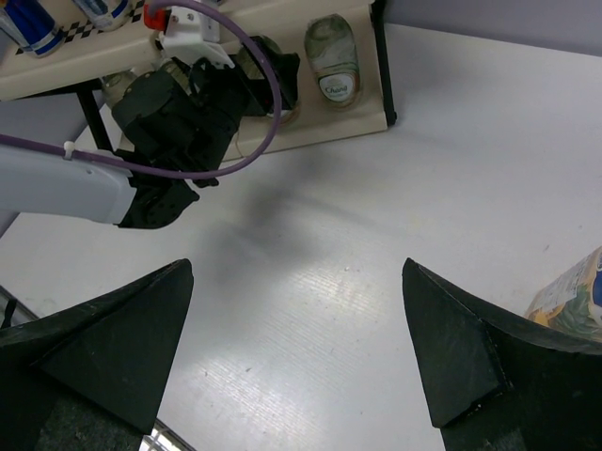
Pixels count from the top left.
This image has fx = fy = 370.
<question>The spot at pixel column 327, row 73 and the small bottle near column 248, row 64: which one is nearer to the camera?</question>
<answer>The small bottle near column 248, row 64</answer>
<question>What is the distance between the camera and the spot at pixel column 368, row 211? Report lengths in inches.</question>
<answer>20 inches</answer>
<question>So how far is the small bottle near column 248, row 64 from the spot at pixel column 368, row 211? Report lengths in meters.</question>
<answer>0.24 meters</answer>
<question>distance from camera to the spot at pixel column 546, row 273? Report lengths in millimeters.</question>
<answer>414 millimeters</answer>
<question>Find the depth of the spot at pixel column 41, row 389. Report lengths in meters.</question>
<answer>0.07 meters</answer>
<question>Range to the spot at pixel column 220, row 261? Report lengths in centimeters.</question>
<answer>53 centimeters</answer>
